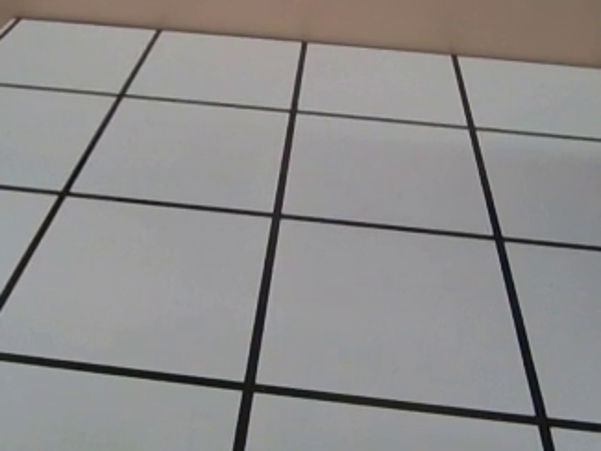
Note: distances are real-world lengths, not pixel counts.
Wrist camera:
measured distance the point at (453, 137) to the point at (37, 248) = 8.9 inches
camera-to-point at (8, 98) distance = 15.8 inches
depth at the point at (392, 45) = 19.3 inches
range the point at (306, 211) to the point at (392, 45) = 7.9 inches
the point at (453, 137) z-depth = 15.8 inches
